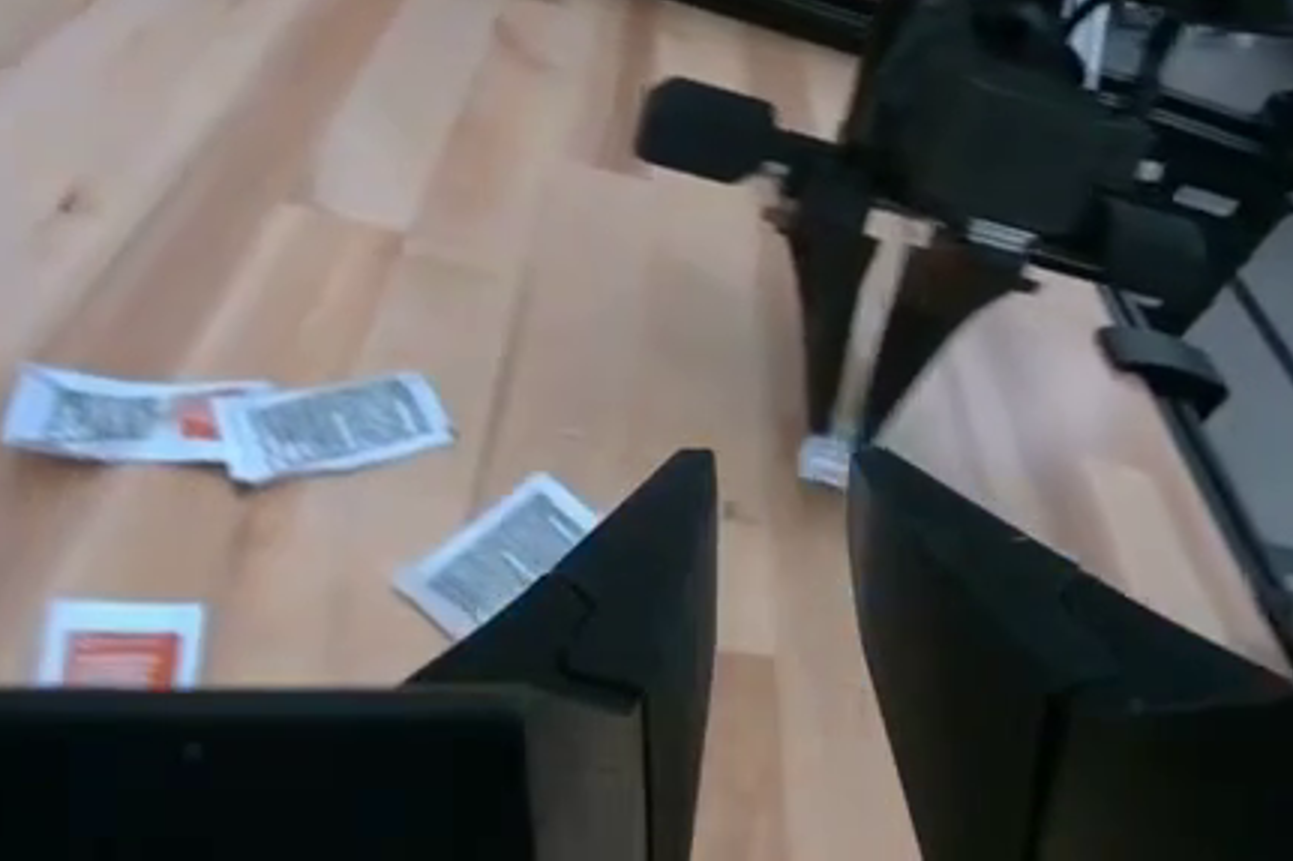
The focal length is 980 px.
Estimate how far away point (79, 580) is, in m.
0.222
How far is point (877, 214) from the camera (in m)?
0.302
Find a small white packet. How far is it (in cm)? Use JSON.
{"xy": [469, 577], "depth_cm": 25.4}
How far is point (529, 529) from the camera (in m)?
0.270
